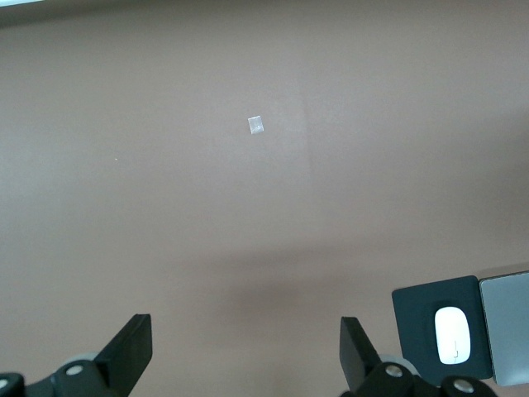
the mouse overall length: 11 cm
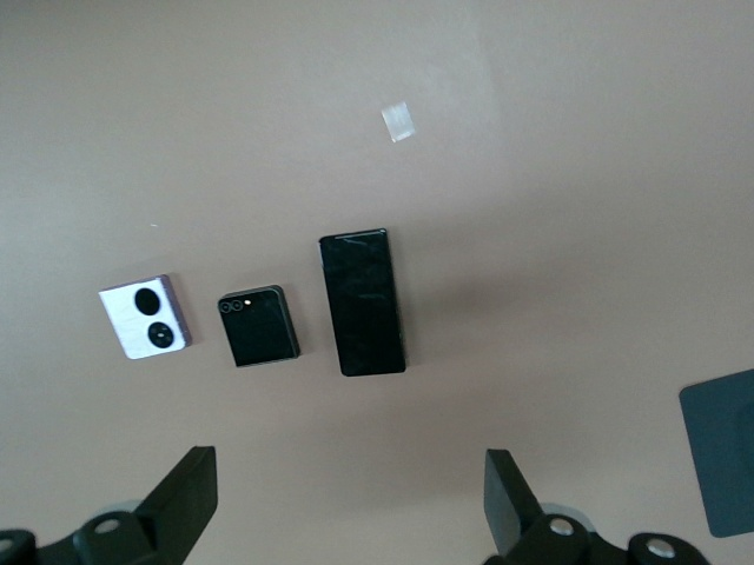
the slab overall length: 15 cm
